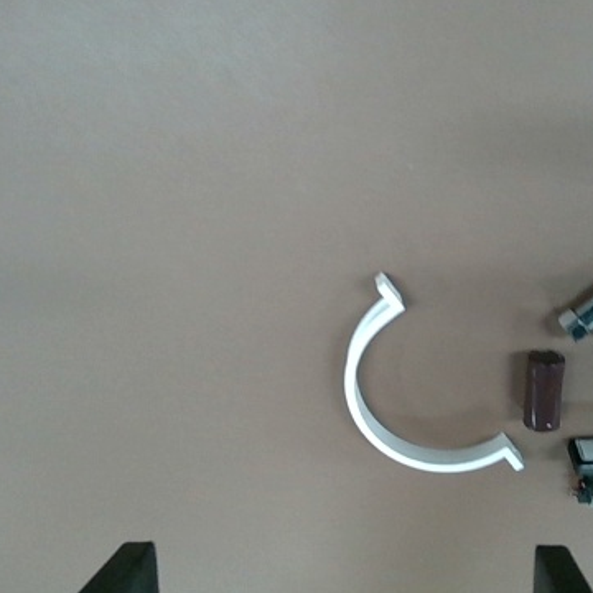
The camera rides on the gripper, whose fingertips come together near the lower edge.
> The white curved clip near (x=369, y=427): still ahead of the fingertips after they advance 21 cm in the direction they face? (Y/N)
Y
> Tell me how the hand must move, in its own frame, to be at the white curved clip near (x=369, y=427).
0.3 cm to the left, 4.0 cm down and 35.4 cm forward
